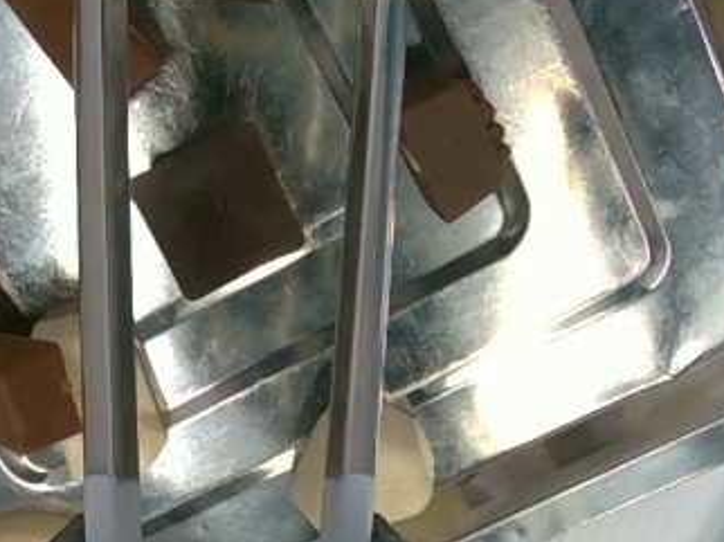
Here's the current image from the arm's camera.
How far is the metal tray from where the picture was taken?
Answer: About 21.2 cm.
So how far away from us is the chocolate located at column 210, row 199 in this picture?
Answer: About 18.7 cm.
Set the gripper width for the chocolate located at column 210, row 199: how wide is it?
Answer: About 2.6 cm.
